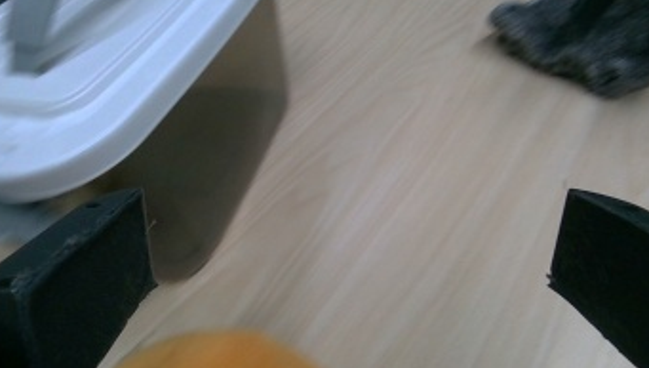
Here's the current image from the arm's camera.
Which lies at a shorter distance from the camera: the spot at pixel [216, 50] or the spot at pixel [493, 166]?
Options: the spot at pixel [216, 50] | the spot at pixel [493, 166]
the spot at pixel [216, 50]
Is the spot at pixel [471, 124] farther from the camera than the spot at pixel [507, 231], or is it the other way around?
Options: the spot at pixel [507, 231] | the spot at pixel [471, 124]
the spot at pixel [471, 124]
distance from camera to the spot at pixel [139, 90]?
Options: 29 centimetres | 51 centimetres | 10 centimetres | 17 centimetres
17 centimetres
Could you check which is nearer to the camera, the spot at pixel [334, 178] or the spot at pixel [96, 58]?
Options: the spot at pixel [96, 58] | the spot at pixel [334, 178]
the spot at pixel [96, 58]
How far is the spot at pixel [471, 124] located from the spot at pixel [493, 166]?
Options: 4 centimetres | 2 centimetres
4 centimetres
